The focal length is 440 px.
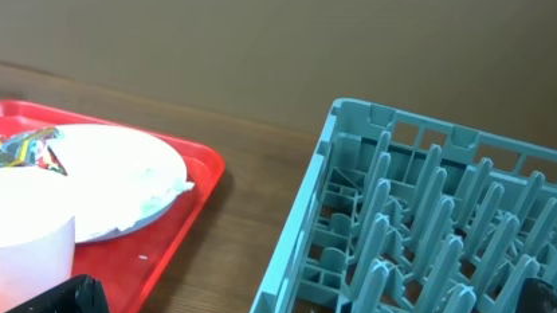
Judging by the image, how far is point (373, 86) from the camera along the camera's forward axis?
0.59m

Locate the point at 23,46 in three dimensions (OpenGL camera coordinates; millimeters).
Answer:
(-369, 161, -648)

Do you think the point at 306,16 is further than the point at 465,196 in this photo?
Yes

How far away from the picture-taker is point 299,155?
22.47 inches

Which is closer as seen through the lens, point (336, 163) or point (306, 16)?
point (336, 163)

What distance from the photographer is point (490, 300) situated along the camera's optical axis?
0.36m

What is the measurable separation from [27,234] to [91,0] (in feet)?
1.48

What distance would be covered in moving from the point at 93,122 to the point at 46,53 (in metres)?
0.20

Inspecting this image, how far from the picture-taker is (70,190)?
0.940 ft

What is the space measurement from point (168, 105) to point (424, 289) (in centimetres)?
44.8

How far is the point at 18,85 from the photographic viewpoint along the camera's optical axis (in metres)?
0.61

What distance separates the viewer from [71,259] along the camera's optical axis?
11.54 inches

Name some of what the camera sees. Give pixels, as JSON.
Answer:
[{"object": "rack", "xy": [487, 233]}]

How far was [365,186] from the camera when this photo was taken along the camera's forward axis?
47.8 cm

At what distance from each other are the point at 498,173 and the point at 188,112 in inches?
16.14

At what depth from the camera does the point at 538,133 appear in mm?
582

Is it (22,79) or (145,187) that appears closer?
(145,187)

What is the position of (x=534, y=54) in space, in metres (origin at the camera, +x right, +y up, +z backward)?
(0.331, 0.132, -0.534)
